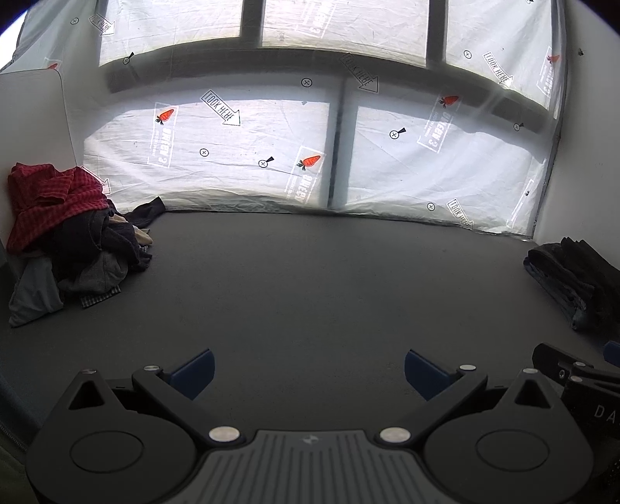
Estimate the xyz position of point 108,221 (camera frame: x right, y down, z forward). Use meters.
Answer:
(-0.473, -0.139, 0.552)

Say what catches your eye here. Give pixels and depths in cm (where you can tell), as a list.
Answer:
- dark grey table (310, 279): 61.7 cm
- red checked garment (50, 198)
- white panel (31, 116)
- white printed sheet (248, 155): 81.3 cm

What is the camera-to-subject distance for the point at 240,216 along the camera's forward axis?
2.817 feet

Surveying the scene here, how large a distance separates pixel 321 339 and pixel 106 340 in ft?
1.27

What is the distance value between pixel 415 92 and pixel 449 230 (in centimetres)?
47.9

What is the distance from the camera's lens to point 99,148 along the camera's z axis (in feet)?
2.22

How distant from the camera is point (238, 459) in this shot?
0.171 ft

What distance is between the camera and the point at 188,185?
865 millimetres

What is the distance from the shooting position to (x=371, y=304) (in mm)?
561

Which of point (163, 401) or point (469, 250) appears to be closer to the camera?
point (163, 401)

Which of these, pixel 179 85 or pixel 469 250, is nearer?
pixel 179 85

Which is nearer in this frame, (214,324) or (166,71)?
(214,324)

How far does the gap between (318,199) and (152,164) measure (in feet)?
1.85

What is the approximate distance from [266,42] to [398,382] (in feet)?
2.87

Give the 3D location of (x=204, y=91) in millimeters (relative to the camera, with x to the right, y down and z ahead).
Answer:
(-302, -547, 667)

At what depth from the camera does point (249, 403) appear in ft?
1.20

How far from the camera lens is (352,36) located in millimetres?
593

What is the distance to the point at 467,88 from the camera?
653 millimetres
